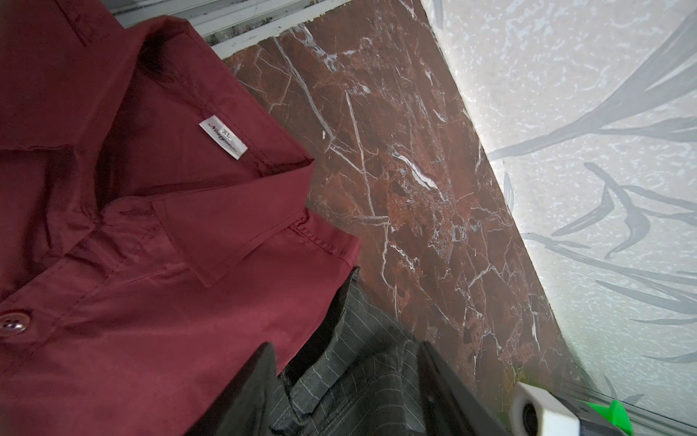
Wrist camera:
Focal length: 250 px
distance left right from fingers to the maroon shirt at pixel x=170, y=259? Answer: Left by 11.3 cm.
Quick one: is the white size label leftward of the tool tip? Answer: Yes.
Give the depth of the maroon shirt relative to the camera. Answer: About 15.8 cm.
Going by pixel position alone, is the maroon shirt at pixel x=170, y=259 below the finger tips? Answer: No.
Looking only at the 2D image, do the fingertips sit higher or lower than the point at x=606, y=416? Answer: Higher.
